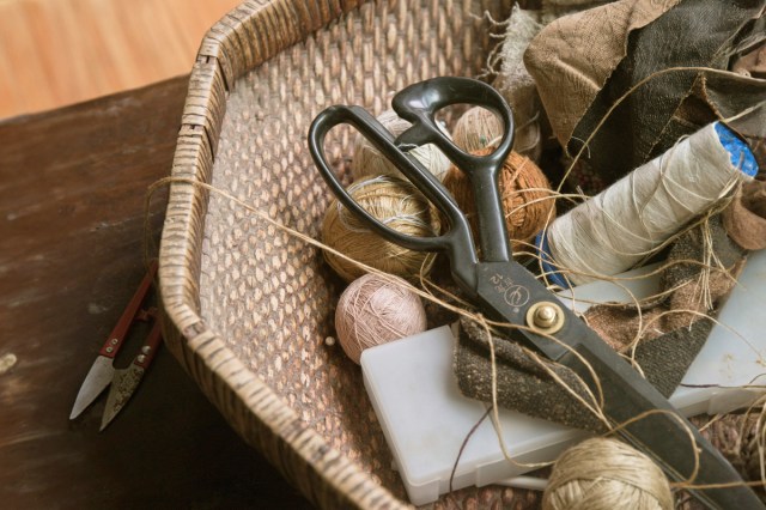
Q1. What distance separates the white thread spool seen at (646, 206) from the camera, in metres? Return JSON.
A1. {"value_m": 0.622}

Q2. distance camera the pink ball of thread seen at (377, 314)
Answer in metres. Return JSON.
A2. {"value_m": 0.634}

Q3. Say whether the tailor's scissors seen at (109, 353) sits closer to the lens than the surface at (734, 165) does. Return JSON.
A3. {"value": false}

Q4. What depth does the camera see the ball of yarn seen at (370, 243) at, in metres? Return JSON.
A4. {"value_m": 0.649}

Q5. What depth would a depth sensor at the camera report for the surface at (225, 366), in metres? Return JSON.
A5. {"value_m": 0.551}

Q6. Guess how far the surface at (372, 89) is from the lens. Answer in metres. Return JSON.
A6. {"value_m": 0.731}

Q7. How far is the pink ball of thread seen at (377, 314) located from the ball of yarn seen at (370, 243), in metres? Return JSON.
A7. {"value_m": 0.038}

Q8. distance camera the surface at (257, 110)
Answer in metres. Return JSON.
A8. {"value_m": 0.695}

